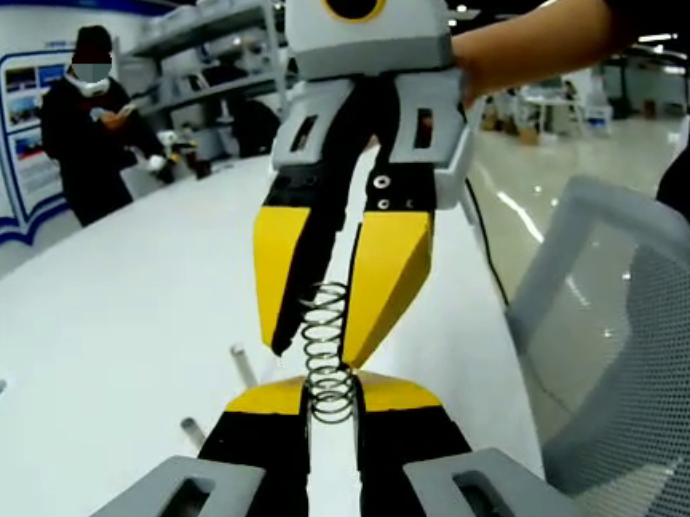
the metal pin located at [243, 364] depth (from camera): 26.0 cm
Distance (point [534, 331], the metal pin located at [243, 364]): 26.6 cm
depth reading for point [409, 117]: 12.2 cm
shallower of point [534, 331] and point [424, 315]: point [534, 331]
camera range to point [179, 64]: 258.5 cm
nearer item, point [299, 51] vs point [123, 5]: point [299, 51]
point [173, 15] range from camera: 185.9 cm
